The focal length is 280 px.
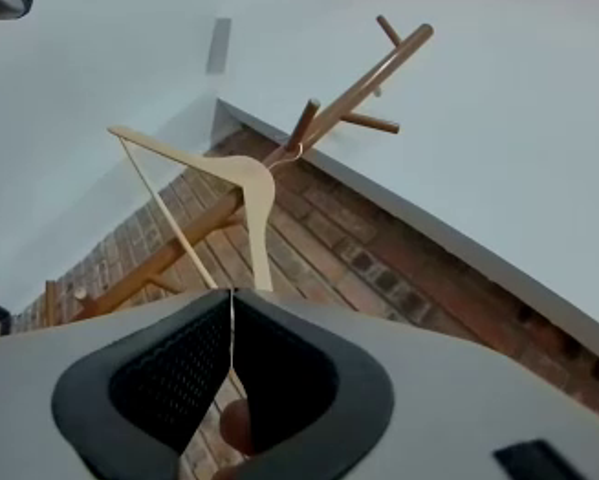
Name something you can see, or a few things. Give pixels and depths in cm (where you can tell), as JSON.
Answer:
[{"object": "hanger", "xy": [250, 187]}, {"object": "rack", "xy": [363, 94], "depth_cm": 40.0}]

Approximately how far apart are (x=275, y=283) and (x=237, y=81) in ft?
2.438

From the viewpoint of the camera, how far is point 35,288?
0.870 m

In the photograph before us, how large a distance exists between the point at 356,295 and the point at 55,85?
3.319 ft

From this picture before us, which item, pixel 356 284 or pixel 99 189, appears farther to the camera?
pixel 99 189

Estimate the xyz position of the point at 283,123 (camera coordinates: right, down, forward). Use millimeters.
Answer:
(-38, -308, 696)

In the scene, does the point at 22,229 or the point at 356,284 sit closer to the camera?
the point at 356,284

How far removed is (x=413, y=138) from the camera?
523 millimetres

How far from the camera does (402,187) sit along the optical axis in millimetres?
491

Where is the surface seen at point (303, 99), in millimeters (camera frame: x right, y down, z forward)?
(21, -386, 710)

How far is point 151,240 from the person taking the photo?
0.840m

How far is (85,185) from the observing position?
2.572 feet

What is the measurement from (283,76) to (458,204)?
2.232 feet

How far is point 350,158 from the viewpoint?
56.3cm

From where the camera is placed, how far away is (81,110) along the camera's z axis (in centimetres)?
64.0

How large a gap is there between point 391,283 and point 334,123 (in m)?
0.332

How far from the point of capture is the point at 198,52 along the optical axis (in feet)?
2.463
